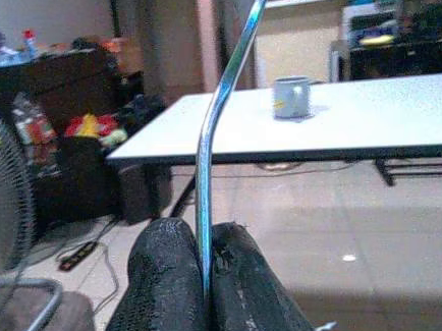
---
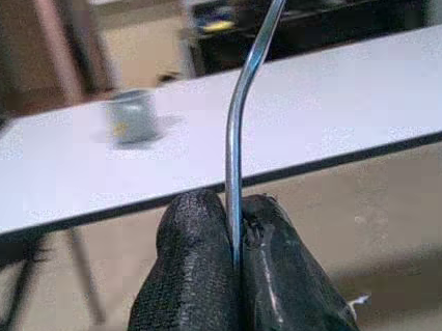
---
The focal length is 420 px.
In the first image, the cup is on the right.
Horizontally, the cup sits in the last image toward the left.
